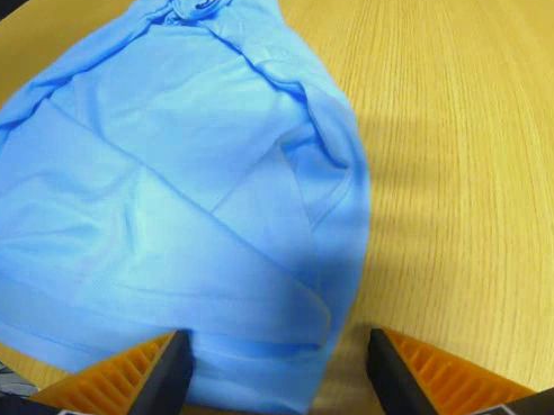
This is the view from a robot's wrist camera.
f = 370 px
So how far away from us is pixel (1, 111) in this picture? 0.240 meters
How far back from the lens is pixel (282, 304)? 0.154 meters
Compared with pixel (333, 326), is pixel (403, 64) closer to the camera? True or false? false
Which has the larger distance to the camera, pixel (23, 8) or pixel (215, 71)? pixel (23, 8)
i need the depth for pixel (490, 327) 0.139 meters
